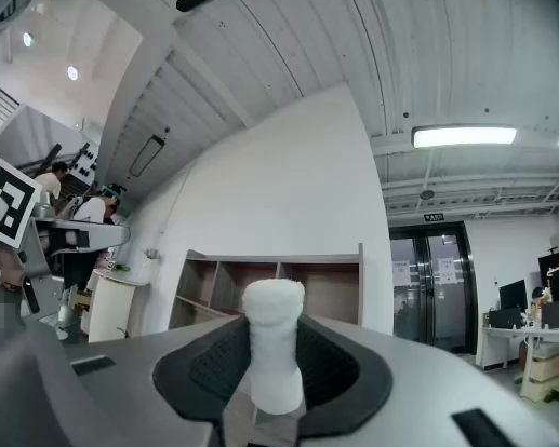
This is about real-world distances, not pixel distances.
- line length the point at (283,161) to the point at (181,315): 3.6 feet
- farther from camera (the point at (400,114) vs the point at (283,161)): the point at (400,114)
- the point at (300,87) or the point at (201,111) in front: the point at (300,87)
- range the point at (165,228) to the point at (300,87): 6.4 feet
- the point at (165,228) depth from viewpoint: 5.0 feet
